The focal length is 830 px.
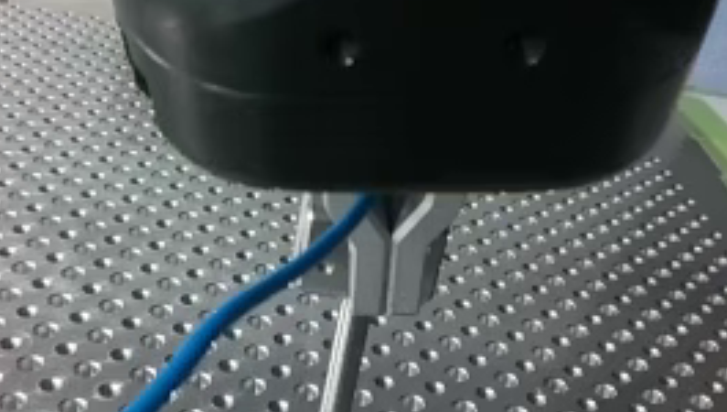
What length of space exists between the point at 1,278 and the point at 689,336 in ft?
0.98

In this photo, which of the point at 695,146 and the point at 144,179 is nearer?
the point at 144,179

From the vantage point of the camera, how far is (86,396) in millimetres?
282

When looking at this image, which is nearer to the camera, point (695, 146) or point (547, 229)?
point (547, 229)

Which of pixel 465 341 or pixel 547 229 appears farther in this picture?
pixel 547 229

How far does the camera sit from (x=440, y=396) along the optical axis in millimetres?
314

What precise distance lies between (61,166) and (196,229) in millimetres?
90

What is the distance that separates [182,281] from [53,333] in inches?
2.42

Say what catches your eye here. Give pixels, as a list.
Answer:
- grey clip (390,256)
- cable (174,372)

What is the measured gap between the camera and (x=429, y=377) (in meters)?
0.32

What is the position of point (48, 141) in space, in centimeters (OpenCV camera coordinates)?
(-17.2, -3.5, 44.9)

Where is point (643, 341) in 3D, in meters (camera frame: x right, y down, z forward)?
(0.123, 0.060, 0.371)

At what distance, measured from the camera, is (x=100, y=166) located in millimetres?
435

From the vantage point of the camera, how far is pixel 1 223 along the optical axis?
1.211 feet

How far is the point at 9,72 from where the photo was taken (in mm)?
526

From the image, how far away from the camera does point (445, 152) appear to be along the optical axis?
85 millimetres

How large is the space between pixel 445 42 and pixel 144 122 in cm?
43.9

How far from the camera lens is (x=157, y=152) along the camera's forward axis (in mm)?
459
